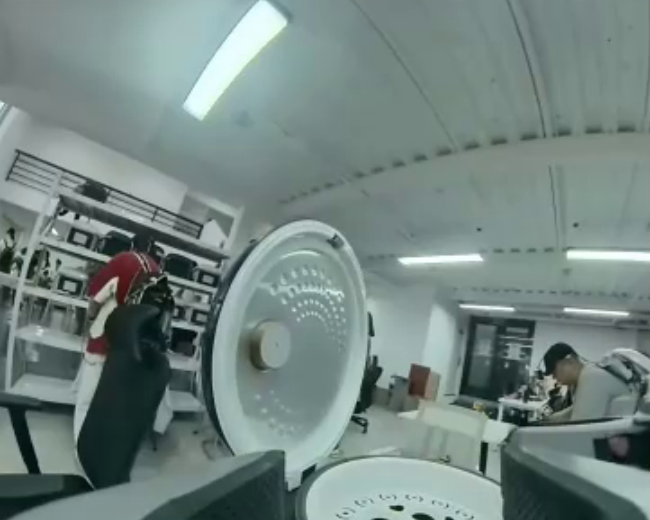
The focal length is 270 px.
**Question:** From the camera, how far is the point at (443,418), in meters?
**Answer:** 1.319 meters

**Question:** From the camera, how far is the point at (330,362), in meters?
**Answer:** 0.329 meters

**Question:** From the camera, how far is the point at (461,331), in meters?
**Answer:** 4.897 meters

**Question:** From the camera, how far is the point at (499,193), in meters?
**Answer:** 2.403 meters

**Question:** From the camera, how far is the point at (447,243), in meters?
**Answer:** 3.802 meters

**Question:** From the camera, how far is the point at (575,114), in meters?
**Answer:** 1.324 meters

